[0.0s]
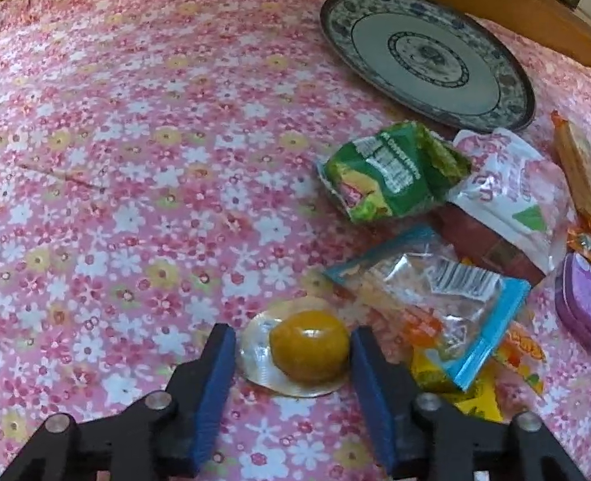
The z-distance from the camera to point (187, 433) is seven centimetres.
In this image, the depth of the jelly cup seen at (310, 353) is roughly ten centimetres.
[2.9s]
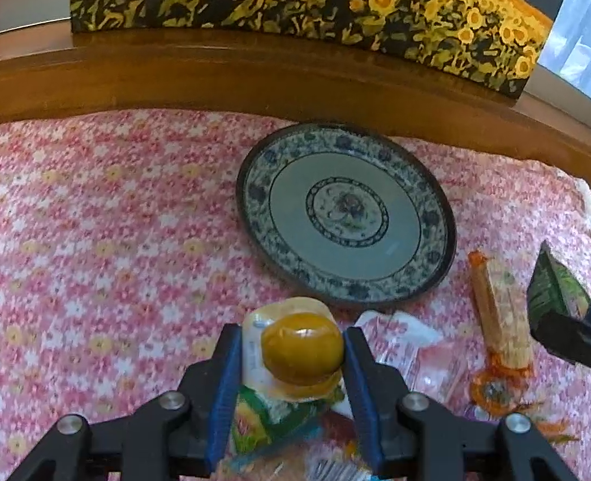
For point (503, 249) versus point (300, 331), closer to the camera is point (300, 331).
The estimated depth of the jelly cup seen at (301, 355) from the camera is ten centimetres.
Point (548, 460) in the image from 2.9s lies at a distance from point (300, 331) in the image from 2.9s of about eight centimetres.
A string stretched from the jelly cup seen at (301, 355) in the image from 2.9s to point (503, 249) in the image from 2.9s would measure twenty-seven centimetres.
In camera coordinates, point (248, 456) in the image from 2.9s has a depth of fifteen centimetres.
